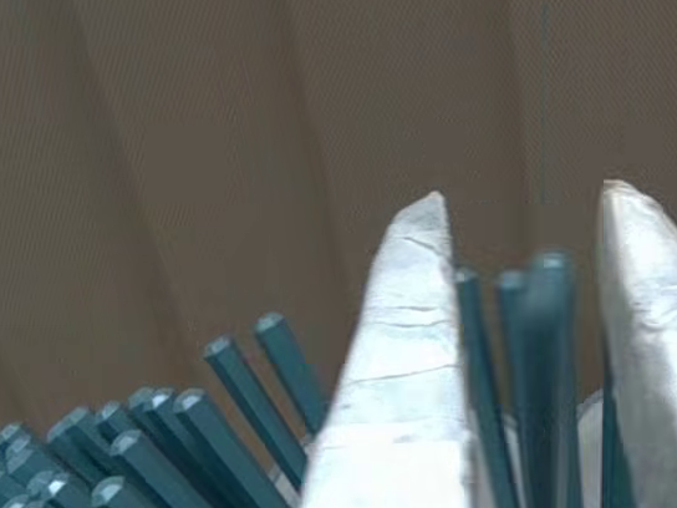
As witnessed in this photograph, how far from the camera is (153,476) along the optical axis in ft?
0.608

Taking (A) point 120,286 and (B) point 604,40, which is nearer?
(B) point 604,40

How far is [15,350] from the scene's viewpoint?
36.4cm

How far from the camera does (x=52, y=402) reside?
37.7 cm

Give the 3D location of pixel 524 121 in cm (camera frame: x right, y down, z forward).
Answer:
(6.9, -4.9, 29.0)

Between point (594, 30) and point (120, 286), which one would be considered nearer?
point (594, 30)

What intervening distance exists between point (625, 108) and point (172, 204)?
0.176 metres

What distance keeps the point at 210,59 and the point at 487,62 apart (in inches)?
3.81

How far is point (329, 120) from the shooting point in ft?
0.979

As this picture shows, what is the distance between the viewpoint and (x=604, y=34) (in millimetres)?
271

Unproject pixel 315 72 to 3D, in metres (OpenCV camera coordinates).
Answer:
(-0.007, -0.064, 0.289)

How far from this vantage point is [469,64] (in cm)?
28.1

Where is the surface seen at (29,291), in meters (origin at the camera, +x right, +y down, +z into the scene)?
(-0.122, 0.015, 0.349)

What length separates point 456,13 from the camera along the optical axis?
27.3 cm

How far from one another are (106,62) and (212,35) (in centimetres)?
3.9

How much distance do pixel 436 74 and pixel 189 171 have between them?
0.328ft

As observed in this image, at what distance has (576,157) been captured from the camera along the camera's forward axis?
295mm

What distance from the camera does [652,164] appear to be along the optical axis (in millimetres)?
294

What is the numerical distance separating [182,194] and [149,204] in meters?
0.014

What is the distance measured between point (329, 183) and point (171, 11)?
81 millimetres
